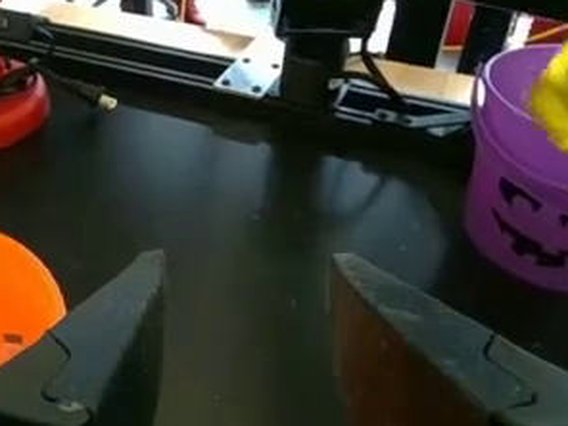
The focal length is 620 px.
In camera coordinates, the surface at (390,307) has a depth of 3 inches.
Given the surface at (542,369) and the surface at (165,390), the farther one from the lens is the surface at (165,390).
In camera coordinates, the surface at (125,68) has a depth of 24 inches.
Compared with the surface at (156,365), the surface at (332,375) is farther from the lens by 11 inches.
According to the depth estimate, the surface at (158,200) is 19 inches from the camera.
